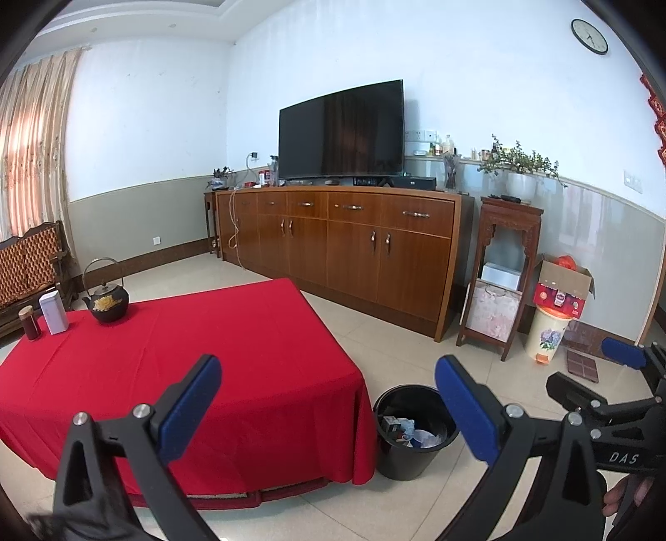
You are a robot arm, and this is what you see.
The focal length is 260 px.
From the viewpoint of this shot, is the black trash bin seen at (412, 433) under 1.2 metres away? Yes or no?
yes
From the viewpoint of this shot, is the long wooden sideboard seen at (346, 246) under 4 metres away? Yes or no?
yes
From the viewpoint of this shot, is the wooden stand seen at (514, 212) under 0.5 metres away? Yes or no?
no
From the viewpoint of this shot, is the red-clothed table seen at (175, 366) under 0.8 metres away? Yes or no?
yes
From the viewpoint of this shot, is the spot at pixel (186, 136) under 4 metres away? Yes or no?
yes
From the viewpoint of this shot, is the spot at pixel (202, 195) under 1 metre away? Yes or no?
no
Work out how far the black teapot seen at (106, 306) is from the camera's viewpoint. I need it in meters.
0.54
